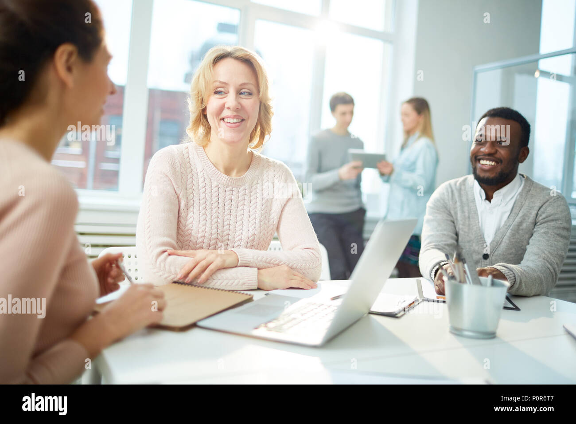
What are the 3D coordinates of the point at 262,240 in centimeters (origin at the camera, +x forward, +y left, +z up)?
(157, 8, -10)

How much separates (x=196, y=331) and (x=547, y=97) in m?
3.41

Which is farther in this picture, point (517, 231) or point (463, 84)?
point (463, 84)

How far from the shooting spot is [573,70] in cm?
318

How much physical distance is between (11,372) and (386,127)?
13.0 feet

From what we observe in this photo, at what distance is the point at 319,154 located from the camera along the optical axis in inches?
128

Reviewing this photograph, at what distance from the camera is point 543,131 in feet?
10.9

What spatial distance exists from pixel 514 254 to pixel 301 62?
2.61m

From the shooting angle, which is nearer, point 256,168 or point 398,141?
point 256,168

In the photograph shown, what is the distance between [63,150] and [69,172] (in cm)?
15

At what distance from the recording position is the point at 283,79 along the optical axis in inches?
146

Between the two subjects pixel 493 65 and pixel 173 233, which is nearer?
pixel 173 233

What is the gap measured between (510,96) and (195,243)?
3118mm

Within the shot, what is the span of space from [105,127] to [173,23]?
0.86m

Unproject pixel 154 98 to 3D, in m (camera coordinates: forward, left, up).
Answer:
(3.22, 0.92, 0.78)

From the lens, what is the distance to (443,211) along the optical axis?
1.74 m

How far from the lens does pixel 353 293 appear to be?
0.79 m

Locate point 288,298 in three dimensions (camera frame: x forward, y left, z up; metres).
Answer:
(1.07, 0.00, -0.20)

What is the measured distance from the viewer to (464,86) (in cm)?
422

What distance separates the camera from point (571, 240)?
3.48 meters

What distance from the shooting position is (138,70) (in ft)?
10.3

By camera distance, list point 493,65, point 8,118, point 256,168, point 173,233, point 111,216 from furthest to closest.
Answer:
point 493,65 → point 111,216 → point 256,168 → point 173,233 → point 8,118

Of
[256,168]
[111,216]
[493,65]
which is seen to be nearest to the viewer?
[256,168]
